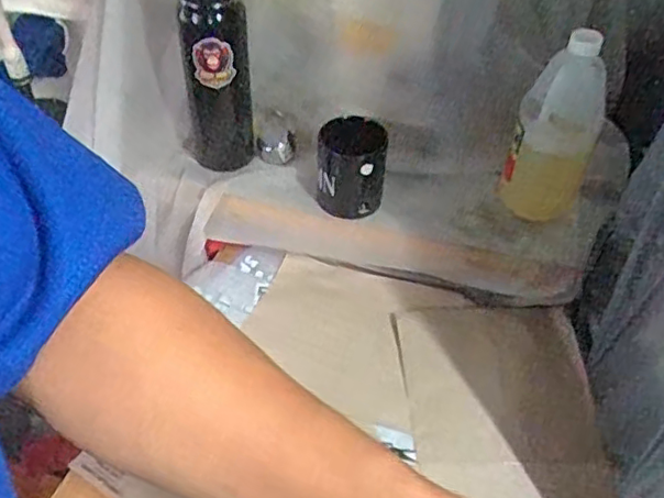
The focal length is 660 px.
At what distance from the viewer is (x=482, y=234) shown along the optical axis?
2.659 ft

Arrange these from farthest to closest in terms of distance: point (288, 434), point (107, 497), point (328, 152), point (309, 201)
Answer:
point (309, 201) → point (328, 152) → point (107, 497) → point (288, 434)

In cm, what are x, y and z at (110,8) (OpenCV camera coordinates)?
(-29.7, -32.3, 87.8)

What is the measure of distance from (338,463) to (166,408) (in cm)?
7.8

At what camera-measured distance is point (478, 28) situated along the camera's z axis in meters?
0.838

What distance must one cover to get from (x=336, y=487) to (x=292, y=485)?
19 millimetres

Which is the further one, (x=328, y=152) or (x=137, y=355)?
(x=328, y=152)

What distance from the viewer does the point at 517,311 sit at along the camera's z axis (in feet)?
2.761

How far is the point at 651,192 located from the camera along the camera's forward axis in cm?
65.0

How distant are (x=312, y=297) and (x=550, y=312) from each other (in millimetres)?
305

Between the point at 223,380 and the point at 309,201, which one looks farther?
the point at 309,201

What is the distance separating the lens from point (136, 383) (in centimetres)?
28.8

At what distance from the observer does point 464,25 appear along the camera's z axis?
2.776 ft

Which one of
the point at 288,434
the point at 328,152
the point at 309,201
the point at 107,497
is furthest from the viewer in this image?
the point at 309,201

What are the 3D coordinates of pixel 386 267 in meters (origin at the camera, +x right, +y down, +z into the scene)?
(0.070, 0.024, 0.859)

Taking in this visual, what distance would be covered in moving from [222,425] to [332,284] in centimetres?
61.7

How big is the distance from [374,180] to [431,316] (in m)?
0.195

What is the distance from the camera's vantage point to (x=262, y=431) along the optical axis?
0.278 m

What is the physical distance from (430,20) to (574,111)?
20.2cm

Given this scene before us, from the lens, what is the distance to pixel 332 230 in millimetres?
837

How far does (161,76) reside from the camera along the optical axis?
879 millimetres

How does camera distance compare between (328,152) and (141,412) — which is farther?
(328,152)

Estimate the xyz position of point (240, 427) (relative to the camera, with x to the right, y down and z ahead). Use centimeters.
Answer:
(-3.9, 7.5, 27.9)
